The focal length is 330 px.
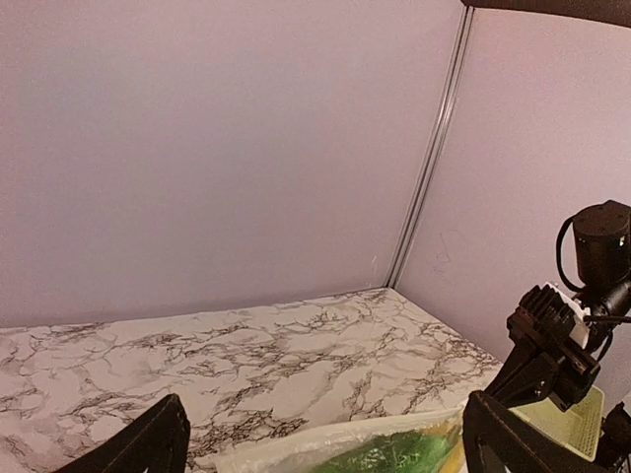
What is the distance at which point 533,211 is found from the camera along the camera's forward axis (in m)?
0.724

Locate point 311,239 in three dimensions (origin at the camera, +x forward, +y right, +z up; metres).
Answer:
(0.794, -0.026, 0.008)

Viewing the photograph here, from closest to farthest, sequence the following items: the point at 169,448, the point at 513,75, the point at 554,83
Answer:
the point at 169,448
the point at 554,83
the point at 513,75

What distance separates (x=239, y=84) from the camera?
547 millimetres

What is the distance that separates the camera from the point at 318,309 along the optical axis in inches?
31.30

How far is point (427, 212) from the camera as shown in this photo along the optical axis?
0.981 meters

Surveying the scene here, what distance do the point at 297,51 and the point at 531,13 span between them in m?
0.712

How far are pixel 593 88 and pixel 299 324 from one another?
923 millimetres

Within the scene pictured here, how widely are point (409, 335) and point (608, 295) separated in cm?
57.9

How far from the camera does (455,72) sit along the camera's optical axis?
87.0 centimetres

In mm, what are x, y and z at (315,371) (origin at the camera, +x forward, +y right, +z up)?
(575, -12, -234)

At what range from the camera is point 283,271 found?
2.546 feet

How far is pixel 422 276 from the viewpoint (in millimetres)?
990

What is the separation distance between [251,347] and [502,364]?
61.8cm

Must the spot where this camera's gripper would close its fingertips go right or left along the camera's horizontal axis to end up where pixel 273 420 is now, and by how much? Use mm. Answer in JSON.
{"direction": "left", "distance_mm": 72}

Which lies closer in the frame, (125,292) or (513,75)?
(125,292)

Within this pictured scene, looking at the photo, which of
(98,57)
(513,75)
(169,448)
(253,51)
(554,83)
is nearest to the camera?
(169,448)

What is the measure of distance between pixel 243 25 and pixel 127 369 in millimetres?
618

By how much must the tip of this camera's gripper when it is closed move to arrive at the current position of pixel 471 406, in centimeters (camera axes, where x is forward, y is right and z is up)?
(-0.4, 4.6, 0.2)

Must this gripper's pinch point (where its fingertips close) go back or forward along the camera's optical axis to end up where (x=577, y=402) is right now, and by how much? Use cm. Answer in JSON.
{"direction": "forward", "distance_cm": 12.1}

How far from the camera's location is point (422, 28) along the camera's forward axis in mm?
753

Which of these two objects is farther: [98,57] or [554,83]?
[554,83]

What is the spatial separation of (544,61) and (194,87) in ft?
2.820

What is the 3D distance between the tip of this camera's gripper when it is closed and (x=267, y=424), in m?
0.407

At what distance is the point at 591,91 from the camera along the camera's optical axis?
576 mm

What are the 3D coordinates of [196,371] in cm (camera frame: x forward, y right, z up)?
(49.4, -20.6, -21.0)
